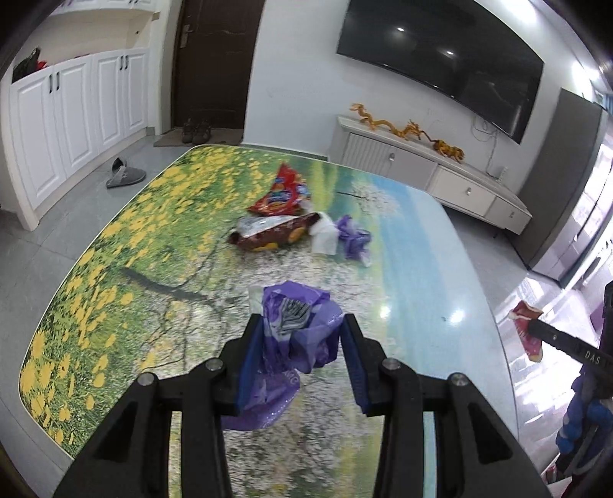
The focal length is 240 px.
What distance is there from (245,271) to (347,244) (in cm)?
12.1

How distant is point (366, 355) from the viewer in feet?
0.261

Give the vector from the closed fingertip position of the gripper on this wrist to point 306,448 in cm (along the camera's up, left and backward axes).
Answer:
(-10.7, -0.3, -0.4)

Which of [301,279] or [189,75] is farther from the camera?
[189,75]

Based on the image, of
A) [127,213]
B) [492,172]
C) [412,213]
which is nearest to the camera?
[127,213]

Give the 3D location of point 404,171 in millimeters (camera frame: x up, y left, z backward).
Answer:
(518, -602, -1248)

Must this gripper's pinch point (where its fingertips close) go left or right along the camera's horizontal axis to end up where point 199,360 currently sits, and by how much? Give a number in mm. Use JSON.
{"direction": "left", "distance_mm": 86}

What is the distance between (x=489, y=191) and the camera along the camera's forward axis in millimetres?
1237

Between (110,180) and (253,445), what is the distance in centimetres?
159.3

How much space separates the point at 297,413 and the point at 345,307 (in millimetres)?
117

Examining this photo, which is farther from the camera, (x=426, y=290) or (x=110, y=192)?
(x=110, y=192)

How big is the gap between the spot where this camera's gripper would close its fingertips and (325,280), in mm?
128

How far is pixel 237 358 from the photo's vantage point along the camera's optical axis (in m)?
0.077

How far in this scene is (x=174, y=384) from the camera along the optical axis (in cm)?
6.5

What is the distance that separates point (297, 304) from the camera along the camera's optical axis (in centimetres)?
10.8

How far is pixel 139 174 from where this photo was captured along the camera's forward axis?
44.07 inches

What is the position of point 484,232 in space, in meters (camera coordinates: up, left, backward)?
(0.215, -1.509, -1.526)

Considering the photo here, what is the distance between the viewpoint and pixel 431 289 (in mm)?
276

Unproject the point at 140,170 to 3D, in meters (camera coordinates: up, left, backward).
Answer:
(0.549, 1.020, -1.137)

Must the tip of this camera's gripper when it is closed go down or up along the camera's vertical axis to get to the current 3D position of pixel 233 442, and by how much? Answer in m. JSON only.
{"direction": "down", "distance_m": 0.101}

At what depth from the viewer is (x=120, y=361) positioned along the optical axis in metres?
0.145

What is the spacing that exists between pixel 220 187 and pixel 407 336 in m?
0.339

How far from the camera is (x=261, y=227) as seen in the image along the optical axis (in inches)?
9.56

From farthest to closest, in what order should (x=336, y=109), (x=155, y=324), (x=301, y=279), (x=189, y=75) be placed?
1. (x=189, y=75)
2. (x=336, y=109)
3. (x=301, y=279)
4. (x=155, y=324)

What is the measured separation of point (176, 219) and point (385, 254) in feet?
0.944

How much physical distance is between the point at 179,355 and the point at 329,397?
5.14 inches

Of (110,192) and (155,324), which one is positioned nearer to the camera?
(155,324)
